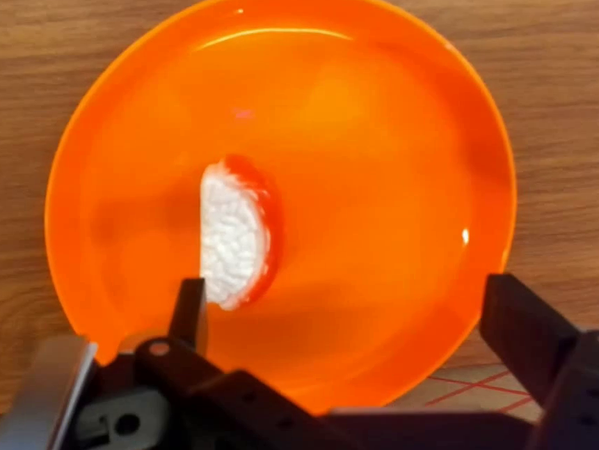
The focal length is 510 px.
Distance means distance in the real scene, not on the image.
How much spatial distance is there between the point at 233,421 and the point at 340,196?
0.486 ft

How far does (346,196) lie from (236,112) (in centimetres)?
5.9

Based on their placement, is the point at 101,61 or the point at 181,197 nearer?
the point at 101,61

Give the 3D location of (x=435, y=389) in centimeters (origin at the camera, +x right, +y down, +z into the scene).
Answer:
(6.7, 8.1, 25.7)

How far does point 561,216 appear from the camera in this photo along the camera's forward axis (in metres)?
0.243

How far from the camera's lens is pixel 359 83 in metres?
0.206

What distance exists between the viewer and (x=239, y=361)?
0.788ft

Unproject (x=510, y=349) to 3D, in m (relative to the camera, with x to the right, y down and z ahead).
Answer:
(0.057, 0.034, 0.143)

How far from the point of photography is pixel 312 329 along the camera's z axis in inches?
9.51

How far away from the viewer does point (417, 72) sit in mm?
203

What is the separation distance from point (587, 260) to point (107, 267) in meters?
0.222

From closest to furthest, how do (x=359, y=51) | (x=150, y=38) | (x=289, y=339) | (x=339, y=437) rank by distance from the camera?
(x=339, y=437)
(x=150, y=38)
(x=359, y=51)
(x=289, y=339)

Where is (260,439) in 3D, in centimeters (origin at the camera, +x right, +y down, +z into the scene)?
(-0.6, 3.4, 7.9)

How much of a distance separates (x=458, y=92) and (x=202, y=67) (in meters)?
0.098

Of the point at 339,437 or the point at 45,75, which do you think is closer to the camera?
the point at 339,437

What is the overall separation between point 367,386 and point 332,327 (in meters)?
0.033

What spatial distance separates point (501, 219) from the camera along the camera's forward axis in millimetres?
216

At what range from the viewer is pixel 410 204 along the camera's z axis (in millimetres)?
227

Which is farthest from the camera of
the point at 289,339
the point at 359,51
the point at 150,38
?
the point at 289,339

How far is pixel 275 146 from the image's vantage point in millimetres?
210

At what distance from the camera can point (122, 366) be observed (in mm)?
111

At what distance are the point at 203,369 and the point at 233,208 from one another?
0.089m

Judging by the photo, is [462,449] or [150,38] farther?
[150,38]
